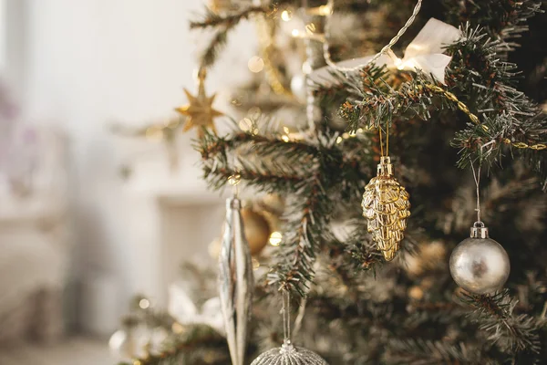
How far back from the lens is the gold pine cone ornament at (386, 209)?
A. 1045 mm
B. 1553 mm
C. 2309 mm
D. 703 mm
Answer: D
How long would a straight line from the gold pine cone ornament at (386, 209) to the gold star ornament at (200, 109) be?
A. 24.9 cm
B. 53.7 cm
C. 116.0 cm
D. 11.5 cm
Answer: A
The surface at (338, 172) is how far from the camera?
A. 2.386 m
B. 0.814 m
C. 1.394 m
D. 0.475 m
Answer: B
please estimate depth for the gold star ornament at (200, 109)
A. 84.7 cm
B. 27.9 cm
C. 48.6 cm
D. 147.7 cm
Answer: A
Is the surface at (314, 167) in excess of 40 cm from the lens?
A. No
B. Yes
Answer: B
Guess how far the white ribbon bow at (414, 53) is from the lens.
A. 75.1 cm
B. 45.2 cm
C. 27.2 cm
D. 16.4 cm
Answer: A
